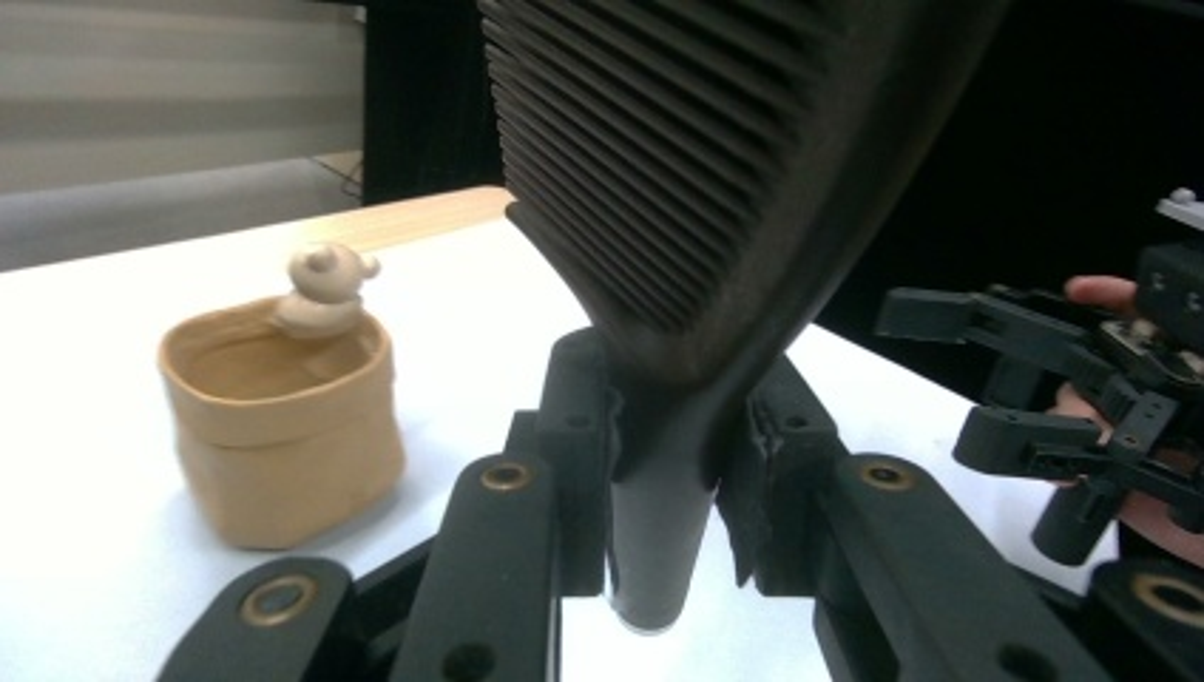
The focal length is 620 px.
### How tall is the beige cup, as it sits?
77 mm.

